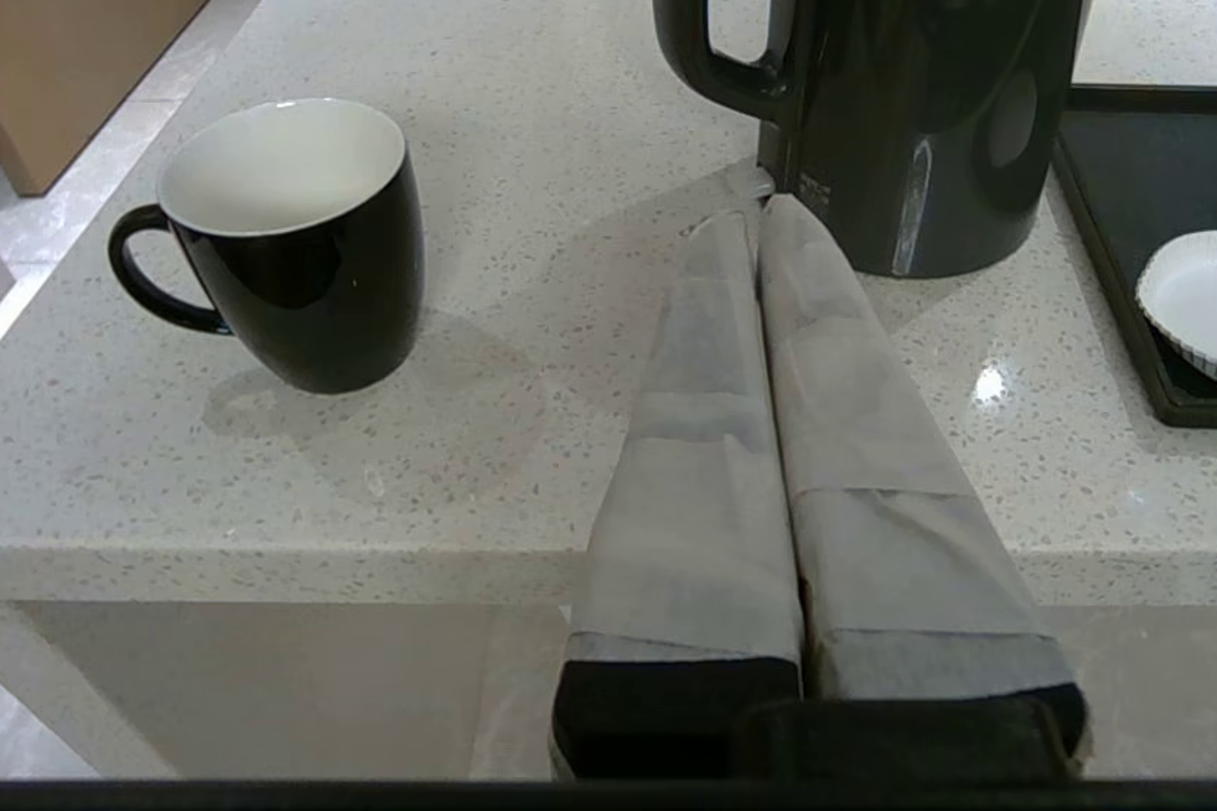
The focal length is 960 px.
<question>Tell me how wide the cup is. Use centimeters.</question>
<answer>Approx. 9.8 centimetres.</answer>
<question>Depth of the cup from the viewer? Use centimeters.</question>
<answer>Approx. 32.4 centimetres.</answer>
